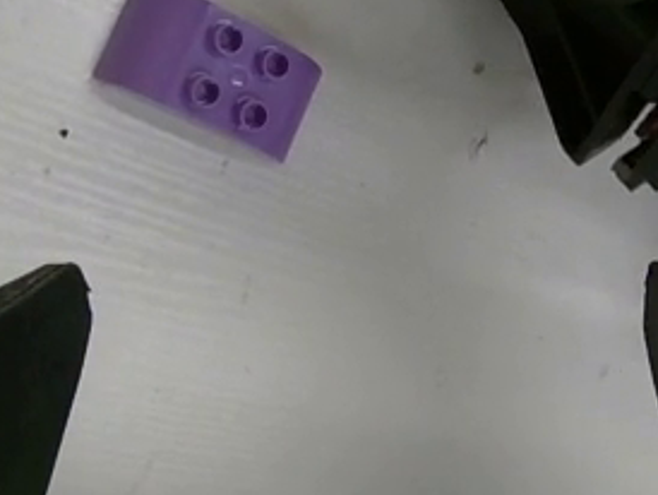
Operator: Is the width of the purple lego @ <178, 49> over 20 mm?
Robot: Yes.
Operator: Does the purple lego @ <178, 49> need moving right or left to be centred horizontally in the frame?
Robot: Right.
